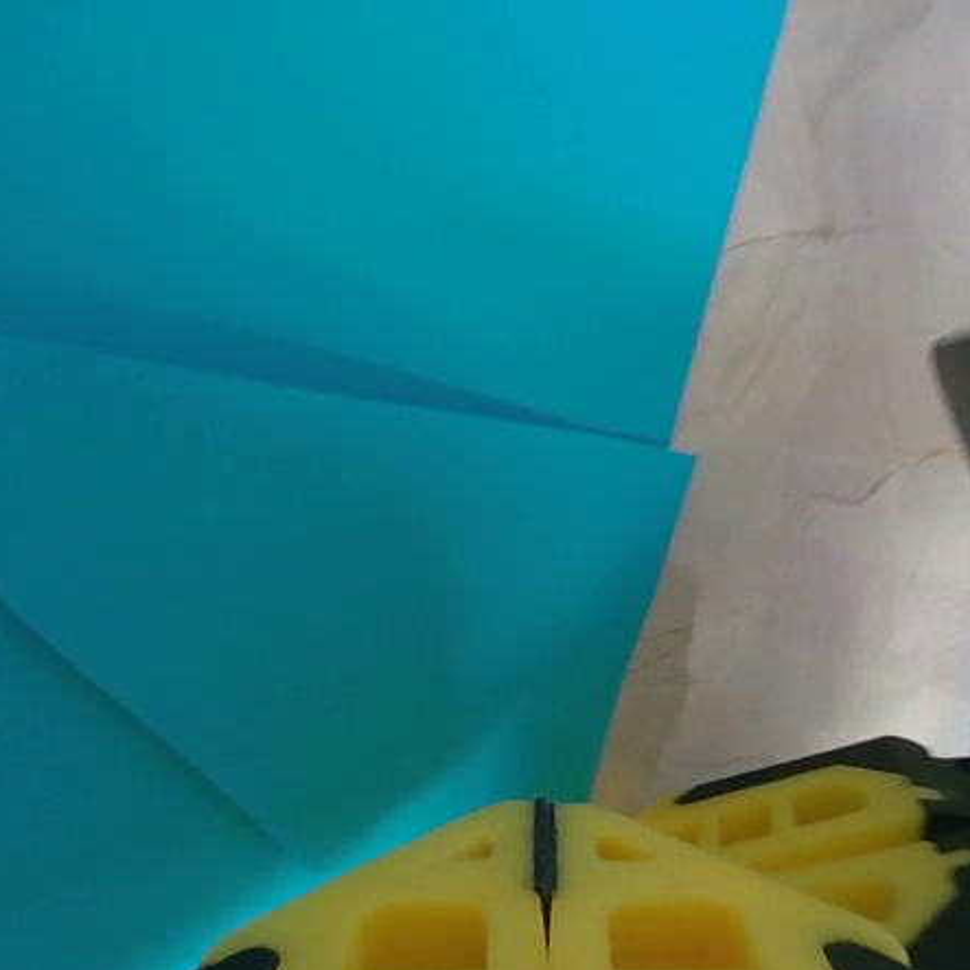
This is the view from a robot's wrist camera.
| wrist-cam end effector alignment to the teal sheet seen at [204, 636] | left: 3.3 centimeters and up: 2.7 centimeters |
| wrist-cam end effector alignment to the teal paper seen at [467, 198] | left: 0.8 centimeters and up: 6.4 centimeters |
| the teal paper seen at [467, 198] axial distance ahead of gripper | 2.9 centimeters |
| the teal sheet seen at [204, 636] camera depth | 8.2 centimeters |
